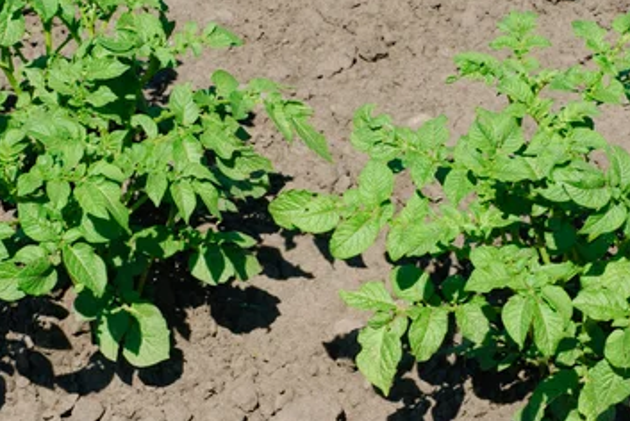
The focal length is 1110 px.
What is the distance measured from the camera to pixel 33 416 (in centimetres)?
422

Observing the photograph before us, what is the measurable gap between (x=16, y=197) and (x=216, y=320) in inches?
41.0

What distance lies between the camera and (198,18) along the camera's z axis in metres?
5.08

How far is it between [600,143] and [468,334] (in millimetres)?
717

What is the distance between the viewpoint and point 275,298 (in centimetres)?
446

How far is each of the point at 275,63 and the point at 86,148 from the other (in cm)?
161

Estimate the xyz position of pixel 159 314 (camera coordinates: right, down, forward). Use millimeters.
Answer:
(-565, 380, 4042)

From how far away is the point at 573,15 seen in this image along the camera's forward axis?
508cm

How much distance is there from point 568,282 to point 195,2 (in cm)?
221

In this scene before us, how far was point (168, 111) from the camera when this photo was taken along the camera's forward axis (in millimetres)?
3885

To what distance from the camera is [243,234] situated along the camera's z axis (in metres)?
4.23

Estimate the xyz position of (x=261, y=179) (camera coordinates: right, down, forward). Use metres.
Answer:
(-0.21, -0.12, 4.43)

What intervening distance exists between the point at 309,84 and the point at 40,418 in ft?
6.02

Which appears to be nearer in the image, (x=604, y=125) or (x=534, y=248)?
(x=534, y=248)

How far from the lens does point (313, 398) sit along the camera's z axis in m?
4.24

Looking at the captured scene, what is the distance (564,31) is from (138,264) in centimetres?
227

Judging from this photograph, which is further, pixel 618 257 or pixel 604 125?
pixel 604 125

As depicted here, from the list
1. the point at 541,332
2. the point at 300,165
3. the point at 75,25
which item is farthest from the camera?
the point at 300,165

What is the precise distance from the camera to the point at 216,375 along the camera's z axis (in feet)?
14.1

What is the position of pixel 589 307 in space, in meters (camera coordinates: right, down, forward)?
(0.82, 0.29, 3.28)

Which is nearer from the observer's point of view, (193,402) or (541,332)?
(541,332)

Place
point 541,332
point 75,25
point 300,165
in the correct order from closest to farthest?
1. point 541,332
2. point 75,25
3. point 300,165

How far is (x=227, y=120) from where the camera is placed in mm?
3806
